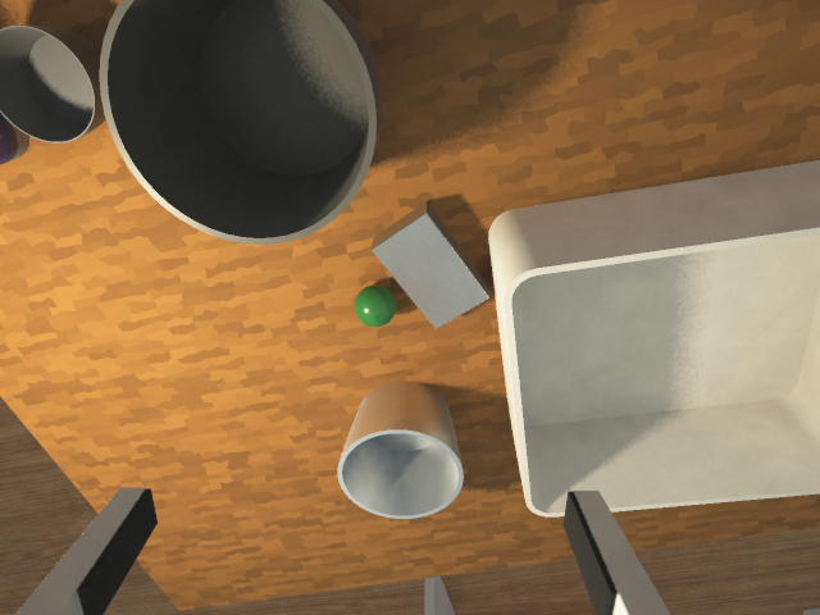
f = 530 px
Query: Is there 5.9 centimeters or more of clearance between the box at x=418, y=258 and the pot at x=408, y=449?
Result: Yes.
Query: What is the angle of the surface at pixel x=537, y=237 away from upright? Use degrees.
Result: 0 degrees.
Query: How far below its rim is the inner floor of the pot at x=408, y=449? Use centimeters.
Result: 8.1 centimeters.
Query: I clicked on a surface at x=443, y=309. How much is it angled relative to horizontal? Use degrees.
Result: 0 degrees.
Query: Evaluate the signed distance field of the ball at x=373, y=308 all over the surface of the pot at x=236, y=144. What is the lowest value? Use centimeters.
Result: 10.1 centimeters.
